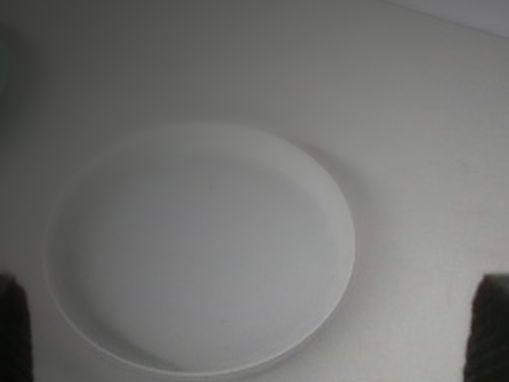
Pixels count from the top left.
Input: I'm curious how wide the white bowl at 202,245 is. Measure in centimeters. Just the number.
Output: 18.4
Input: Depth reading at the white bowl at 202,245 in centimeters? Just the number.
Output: 56.1
